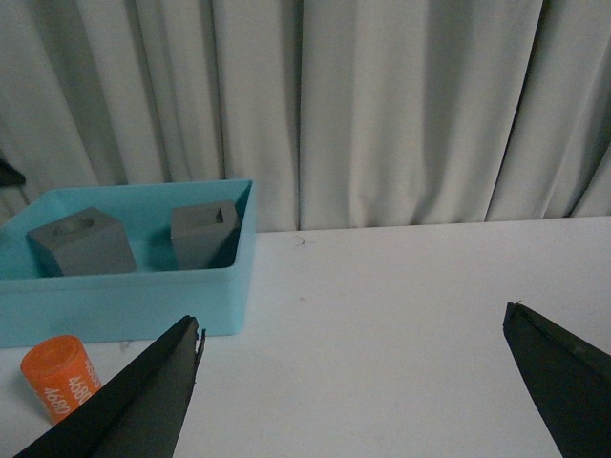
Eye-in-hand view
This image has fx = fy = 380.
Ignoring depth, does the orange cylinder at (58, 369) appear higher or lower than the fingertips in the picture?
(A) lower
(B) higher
(A) lower
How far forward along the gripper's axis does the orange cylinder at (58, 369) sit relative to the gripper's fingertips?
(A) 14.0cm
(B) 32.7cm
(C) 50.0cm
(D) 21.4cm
(A) 14.0cm
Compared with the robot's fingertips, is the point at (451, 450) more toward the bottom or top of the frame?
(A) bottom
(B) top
(A) bottom
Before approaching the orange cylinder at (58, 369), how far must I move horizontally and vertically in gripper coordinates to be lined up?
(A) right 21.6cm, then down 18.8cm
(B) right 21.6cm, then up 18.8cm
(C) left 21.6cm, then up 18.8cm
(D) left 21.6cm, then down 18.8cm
(D) left 21.6cm, then down 18.8cm
